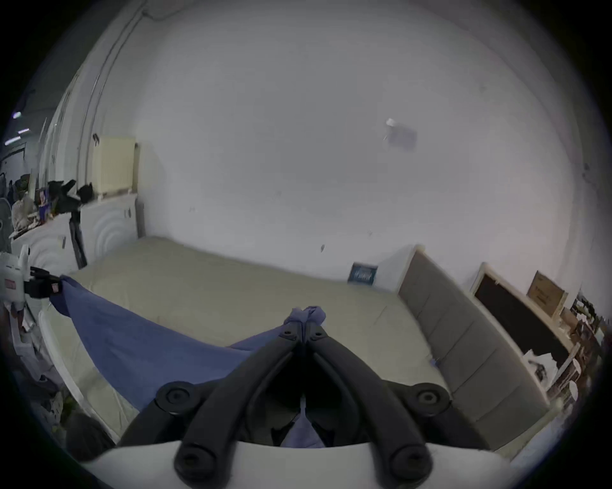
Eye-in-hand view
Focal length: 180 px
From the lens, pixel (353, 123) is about 89.7 centimetres away.
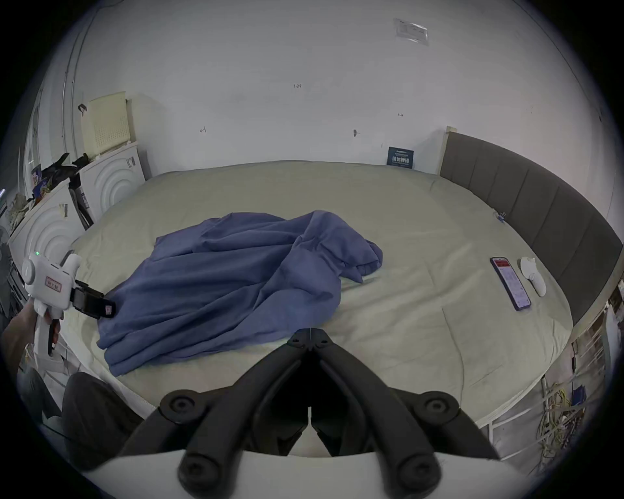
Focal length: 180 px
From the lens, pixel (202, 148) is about 99.9 centimetres away.
